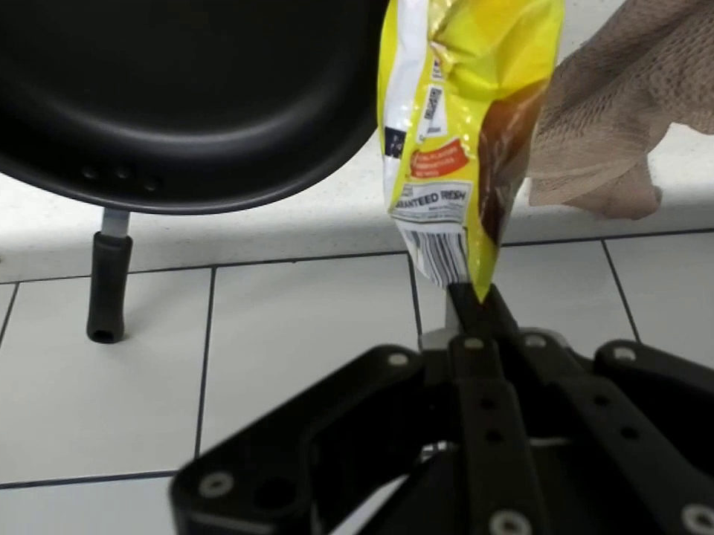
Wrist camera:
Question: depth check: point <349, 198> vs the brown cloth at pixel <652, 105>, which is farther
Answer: point <349, 198>

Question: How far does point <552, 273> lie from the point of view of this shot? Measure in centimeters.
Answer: 53.9 centimeters

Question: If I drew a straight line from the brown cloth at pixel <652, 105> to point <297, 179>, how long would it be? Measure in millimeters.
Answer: 227 millimeters

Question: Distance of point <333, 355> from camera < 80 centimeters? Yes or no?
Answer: yes

